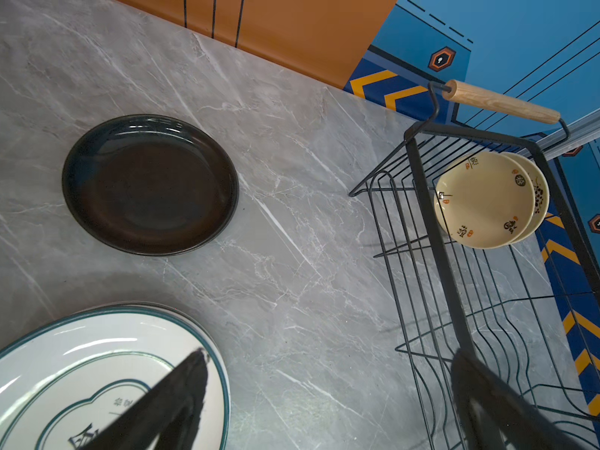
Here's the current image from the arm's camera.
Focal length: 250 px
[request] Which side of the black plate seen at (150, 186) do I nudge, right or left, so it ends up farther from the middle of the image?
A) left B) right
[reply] B
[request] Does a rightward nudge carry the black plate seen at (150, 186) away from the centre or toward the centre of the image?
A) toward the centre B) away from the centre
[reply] A
